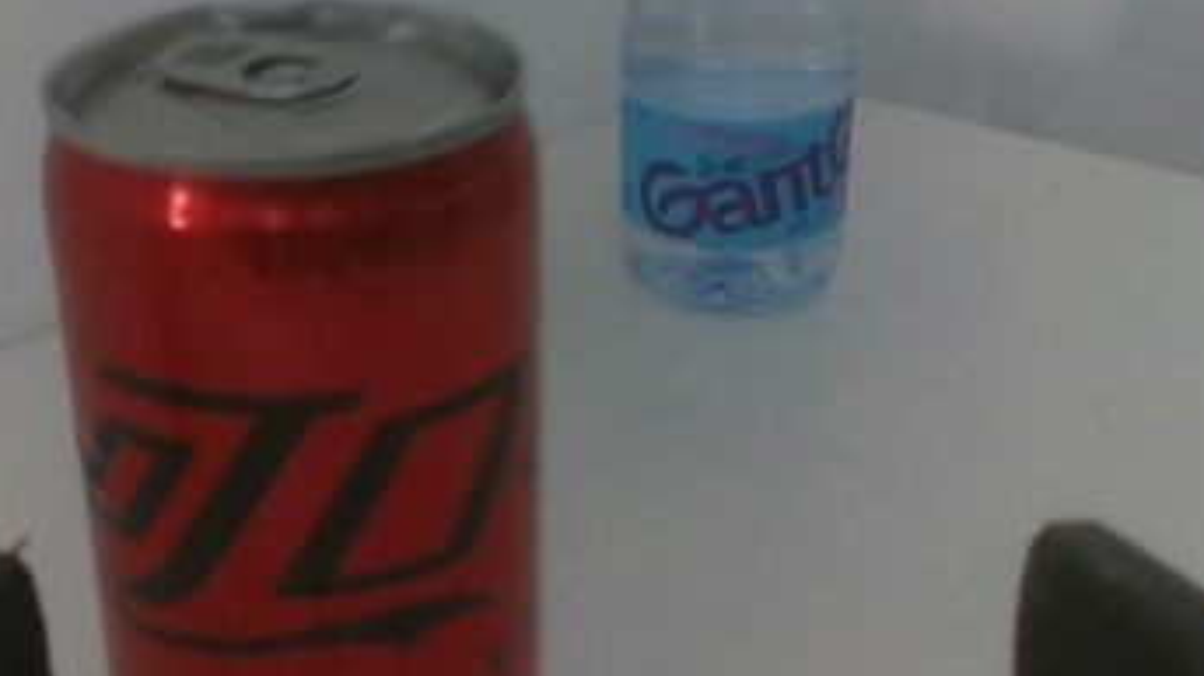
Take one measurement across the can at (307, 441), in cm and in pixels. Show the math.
Real size: about 5.6 cm
Endpoints: (78, 441), (533, 441)
Size in the image = 533 - 78 = 455 px
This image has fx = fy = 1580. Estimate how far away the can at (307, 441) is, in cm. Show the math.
Depth = focal length * real size / size in the image = 1580 * 5.6 / 455 = 19.4 cm
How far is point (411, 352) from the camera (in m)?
0.180
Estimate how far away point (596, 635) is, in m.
0.330
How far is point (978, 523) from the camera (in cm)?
35.6
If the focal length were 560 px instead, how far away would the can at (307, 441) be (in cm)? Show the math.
Depth = focal length * real size / size in the image = 560 * 5.6 / 455 = 6.9 cm
